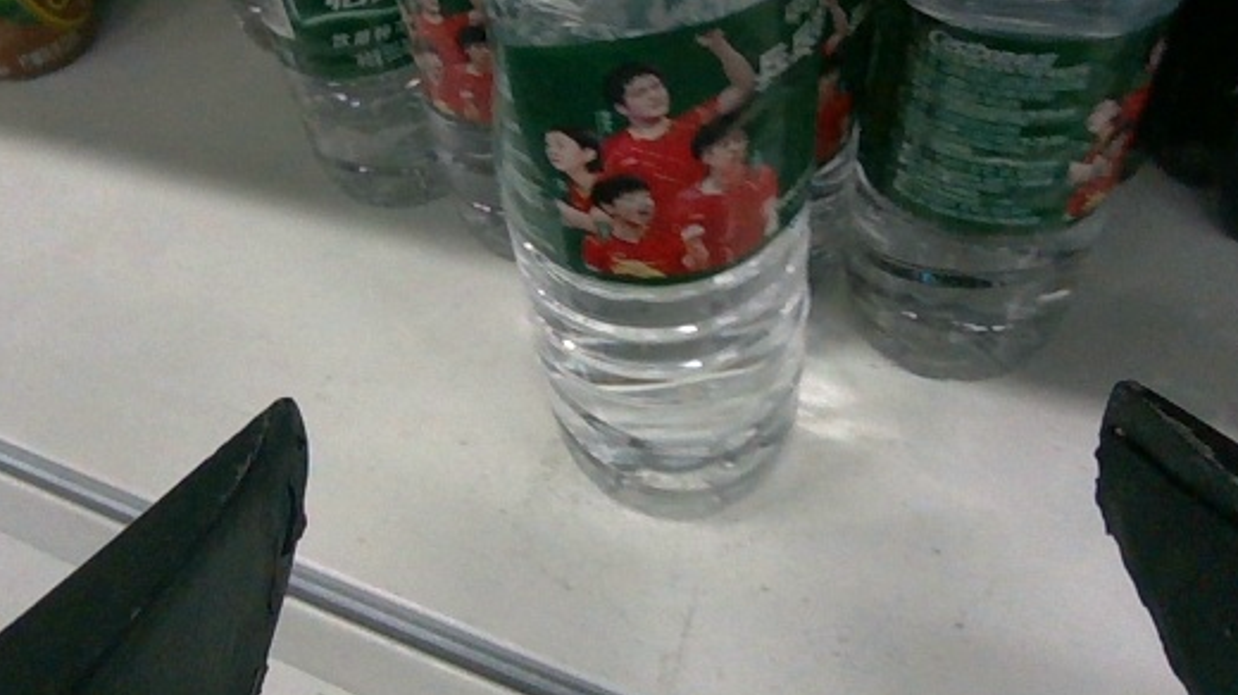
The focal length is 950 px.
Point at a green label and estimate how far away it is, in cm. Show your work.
Pixel: (993, 129)
Edges: (870, 98), (1131, 136)
Size in the image = √((1131 − 870)² + (136 − 98)²) = 264 px
Physical size ≈ 5.7 cm
Depth = focal length × physical size ÷ size in the image = 950 × 5.7 ÷ 264 = 20.5 cm
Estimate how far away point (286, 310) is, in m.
0.32
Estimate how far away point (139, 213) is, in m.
0.36
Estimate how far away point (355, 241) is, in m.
0.33
